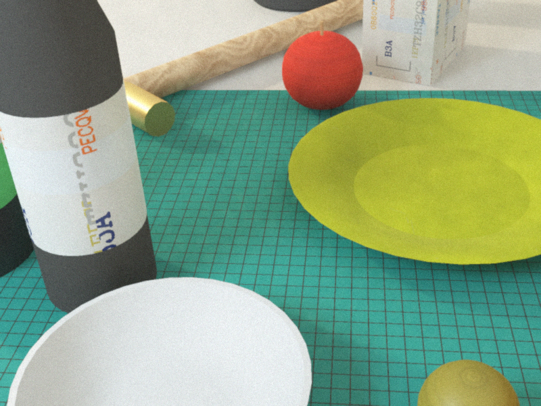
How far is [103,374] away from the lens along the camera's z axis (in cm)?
32.5

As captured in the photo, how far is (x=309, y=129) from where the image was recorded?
1.718 ft

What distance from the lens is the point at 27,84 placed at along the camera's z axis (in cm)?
29.5

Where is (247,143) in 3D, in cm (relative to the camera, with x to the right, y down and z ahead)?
(-1.6, -4.3, 51.1)

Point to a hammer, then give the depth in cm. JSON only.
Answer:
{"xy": [223, 61], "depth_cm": 59.5}

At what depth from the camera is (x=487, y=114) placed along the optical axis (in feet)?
1.625

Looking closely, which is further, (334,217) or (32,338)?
(334,217)

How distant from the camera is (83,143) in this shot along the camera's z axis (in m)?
0.315

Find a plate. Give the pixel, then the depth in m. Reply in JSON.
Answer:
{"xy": [426, 179], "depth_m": 0.453}

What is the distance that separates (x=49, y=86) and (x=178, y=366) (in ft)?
0.454

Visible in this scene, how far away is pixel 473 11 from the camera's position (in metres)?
0.712

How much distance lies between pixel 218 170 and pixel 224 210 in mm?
47

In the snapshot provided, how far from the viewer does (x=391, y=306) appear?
0.364 meters

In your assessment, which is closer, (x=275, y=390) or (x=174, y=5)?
(x=275, y=390)

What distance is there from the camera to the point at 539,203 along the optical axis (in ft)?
1.384

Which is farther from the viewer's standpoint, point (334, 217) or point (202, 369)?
point (334, 217)

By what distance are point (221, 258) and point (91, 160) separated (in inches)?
4.33

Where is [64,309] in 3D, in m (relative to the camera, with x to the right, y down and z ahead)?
(-0.107, 0.056, 0.371)

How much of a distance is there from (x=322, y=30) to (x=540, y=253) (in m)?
0.241
